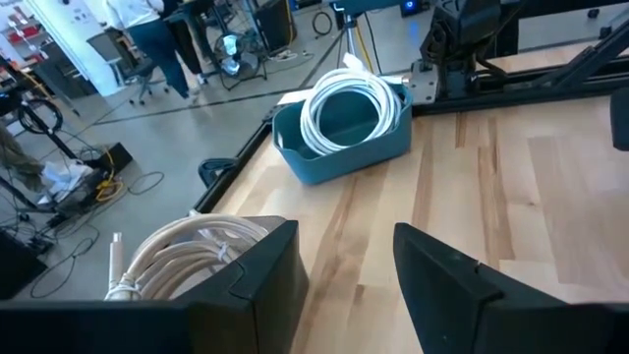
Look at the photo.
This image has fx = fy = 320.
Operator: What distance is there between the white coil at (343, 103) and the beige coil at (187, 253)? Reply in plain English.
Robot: distance from the white coil at (343, 103) to the beige coil at (187, 253) is roughly 335 millimetres
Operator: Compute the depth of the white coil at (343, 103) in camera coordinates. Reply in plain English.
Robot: The camera sees the white coil at (343, 103) at a depth of 525 millimetres.
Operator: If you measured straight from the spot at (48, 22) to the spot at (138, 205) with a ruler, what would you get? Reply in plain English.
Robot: The actual distance between the spot at (48, 22) and the spot at (138, 205) is close to 3155 millimetres.
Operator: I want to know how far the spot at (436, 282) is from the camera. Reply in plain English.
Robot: Looking through the camera, the spot at (436, 282) is about 74 millimetres away.
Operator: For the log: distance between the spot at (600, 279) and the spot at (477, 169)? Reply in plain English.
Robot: The spot at (600, 279) and the spot at (477, 169) sit about 176 millimetres from each other.
